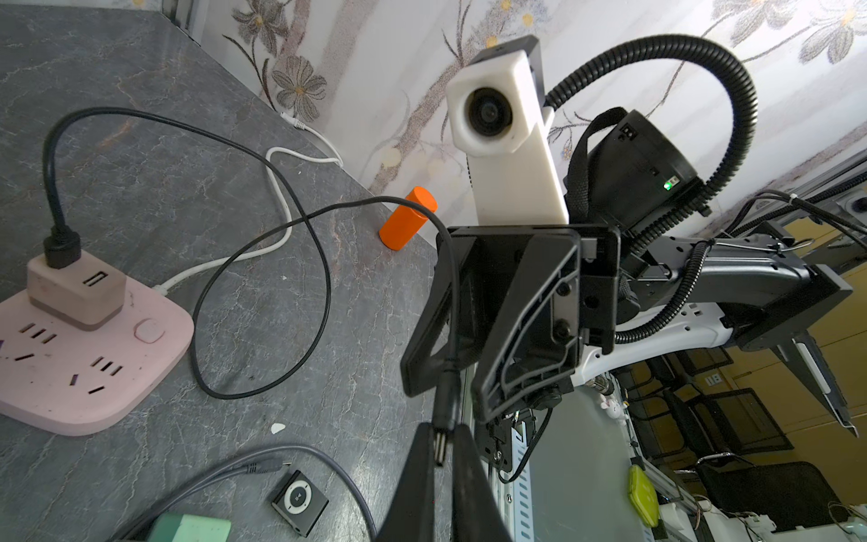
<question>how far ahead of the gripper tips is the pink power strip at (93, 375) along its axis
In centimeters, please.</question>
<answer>About 9 cm.</answer>
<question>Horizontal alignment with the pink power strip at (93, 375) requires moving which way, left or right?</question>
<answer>Left.</answer>
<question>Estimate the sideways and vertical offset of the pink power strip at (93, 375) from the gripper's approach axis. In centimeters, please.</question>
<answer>24 cm left / 7 cm down.</answer>
